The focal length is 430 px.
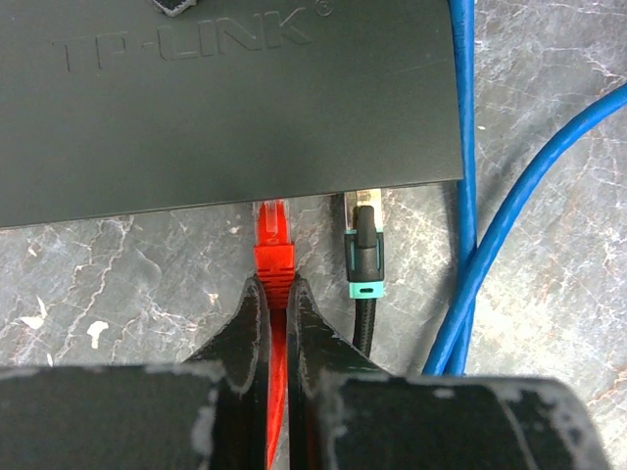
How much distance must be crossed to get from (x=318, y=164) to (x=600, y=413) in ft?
0.441

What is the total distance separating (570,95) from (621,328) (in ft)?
0.273

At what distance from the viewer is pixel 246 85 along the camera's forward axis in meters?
0.123

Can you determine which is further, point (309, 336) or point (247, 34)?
point (247, 34)

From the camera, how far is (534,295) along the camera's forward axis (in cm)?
15.3

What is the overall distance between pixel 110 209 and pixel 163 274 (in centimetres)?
3.5

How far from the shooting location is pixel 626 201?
0.152 meters

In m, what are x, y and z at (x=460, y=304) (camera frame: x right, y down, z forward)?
(0.049, 0.023, 0.144)

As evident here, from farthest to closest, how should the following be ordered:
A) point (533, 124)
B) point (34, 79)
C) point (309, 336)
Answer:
1. point (533, 124)
2. point (34, 79)
3. point (309, 336)

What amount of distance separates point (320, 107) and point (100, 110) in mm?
66

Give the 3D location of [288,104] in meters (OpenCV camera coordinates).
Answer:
(-0.007, -0.038, 0.124)

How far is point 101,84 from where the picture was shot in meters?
0.122

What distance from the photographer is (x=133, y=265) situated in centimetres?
15.2

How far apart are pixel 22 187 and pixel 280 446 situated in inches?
4.25

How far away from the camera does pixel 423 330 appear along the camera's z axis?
154 millimetres

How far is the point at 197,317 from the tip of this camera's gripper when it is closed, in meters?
0.034

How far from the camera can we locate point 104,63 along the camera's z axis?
4.84 inches

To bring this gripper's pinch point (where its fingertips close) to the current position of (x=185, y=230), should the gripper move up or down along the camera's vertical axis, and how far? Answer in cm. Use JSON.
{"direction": "up", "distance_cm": 2.1}

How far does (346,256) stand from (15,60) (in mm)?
118

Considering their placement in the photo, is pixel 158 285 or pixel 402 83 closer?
pixel 402 83

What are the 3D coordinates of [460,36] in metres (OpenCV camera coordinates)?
(0.046, -0.062, 0.135)

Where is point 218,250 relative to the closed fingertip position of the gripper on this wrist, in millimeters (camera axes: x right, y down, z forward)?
(-23, -13, 3)

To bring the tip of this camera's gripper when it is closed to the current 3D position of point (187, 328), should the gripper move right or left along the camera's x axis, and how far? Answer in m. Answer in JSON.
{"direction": "left", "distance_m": 0.035}

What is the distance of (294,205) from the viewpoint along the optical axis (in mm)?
151

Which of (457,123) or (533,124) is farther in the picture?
(533,124)

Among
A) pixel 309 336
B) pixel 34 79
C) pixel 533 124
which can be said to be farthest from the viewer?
pixel 533 124

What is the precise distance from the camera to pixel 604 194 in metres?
0.151
